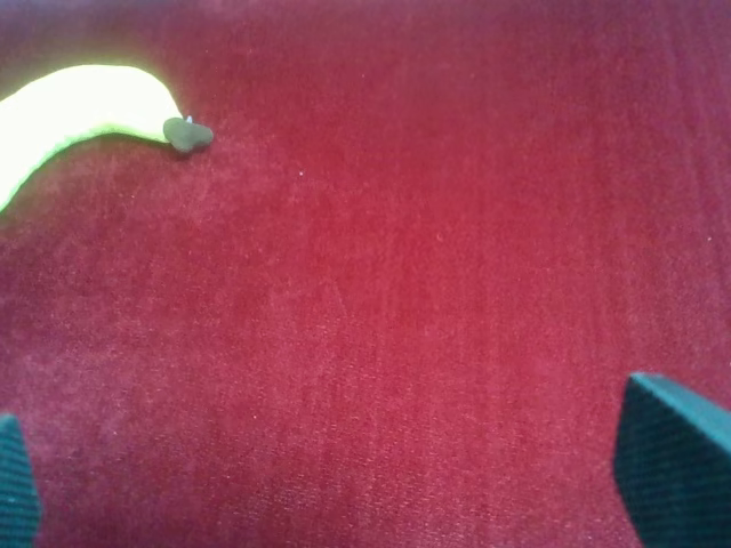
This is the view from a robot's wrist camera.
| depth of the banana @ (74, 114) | 0.50 metres. |
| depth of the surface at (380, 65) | 0.53 metres. |
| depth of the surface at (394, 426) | 0.38 metres. |
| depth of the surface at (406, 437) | 0.37 metres. |
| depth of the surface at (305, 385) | 0.39 metres. |
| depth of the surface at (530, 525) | 0.34 metres. |
